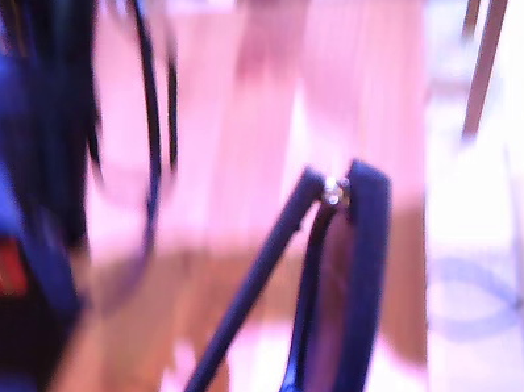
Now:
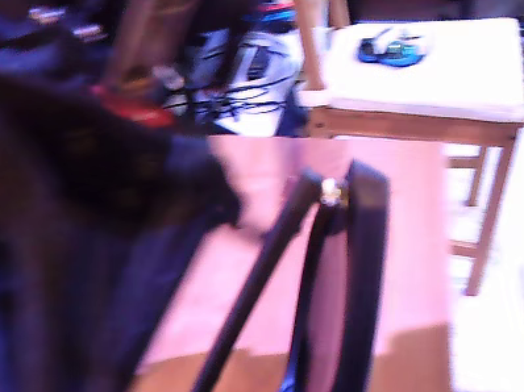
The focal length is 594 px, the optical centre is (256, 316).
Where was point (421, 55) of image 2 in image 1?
out of view
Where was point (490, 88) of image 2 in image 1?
out of view
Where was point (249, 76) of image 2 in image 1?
out of view
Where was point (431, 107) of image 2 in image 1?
out of view
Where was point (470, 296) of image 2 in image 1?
[467, 139]
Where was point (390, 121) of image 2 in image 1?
out of view
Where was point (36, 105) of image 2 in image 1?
moved
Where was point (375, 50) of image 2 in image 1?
out of view
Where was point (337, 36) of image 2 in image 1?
out of view
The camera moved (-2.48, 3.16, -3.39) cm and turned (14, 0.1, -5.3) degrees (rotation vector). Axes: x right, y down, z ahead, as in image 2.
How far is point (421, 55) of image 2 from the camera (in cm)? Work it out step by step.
Same point in image 1: out of view, so can't triangulate
Depth ≈ 117.4 cm
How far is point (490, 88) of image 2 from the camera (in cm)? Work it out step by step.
Same point in image 1: out of view, so can't triangulate
Depth ≈ 109.2 cm
